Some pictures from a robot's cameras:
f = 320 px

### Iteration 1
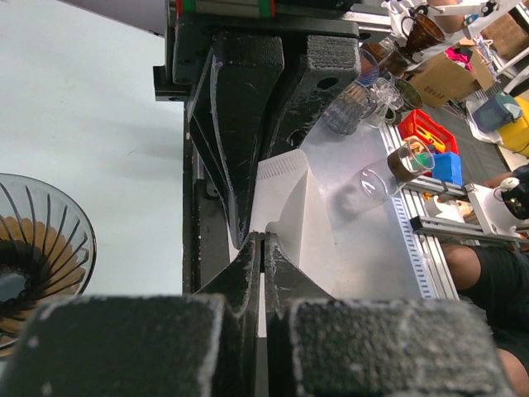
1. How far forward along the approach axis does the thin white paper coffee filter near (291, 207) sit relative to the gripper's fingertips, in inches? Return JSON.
{"value_in": 0.5}
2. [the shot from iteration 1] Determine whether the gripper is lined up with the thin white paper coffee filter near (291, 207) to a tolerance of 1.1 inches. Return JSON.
{"value": true}

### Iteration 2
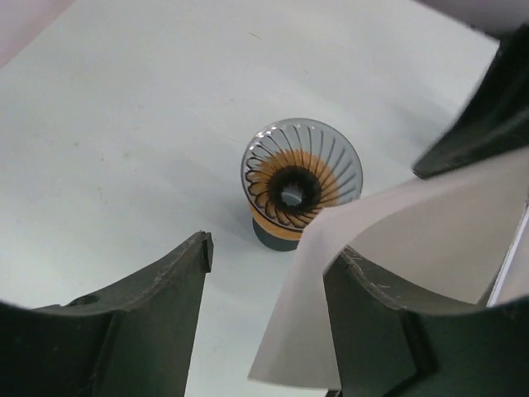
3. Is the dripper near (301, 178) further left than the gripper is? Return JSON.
{"value": false}
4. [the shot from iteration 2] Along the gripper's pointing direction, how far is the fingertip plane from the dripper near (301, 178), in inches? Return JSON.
{"value_in": 6.4}

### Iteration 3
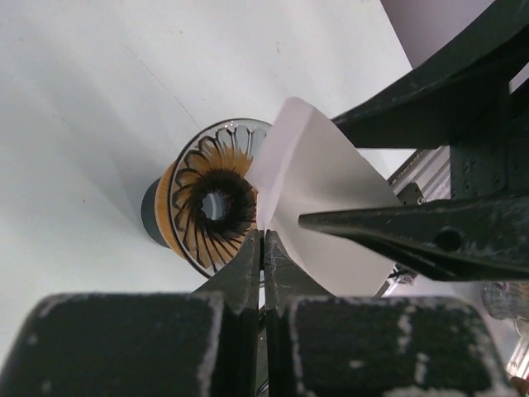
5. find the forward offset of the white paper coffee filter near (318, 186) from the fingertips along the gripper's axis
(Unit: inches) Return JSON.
{"value_in": 1.0}

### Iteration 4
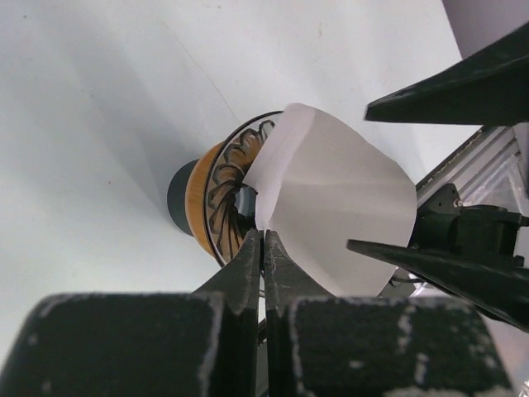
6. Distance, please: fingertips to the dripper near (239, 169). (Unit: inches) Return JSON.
{"value_in": 2.3}
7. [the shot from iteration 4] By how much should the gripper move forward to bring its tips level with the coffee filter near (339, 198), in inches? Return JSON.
{"value_in": 1.0}
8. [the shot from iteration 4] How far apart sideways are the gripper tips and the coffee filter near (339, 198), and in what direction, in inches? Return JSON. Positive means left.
{"left_in": -1.5}
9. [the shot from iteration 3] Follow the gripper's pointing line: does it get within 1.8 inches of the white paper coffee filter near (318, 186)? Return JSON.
{"value": true}
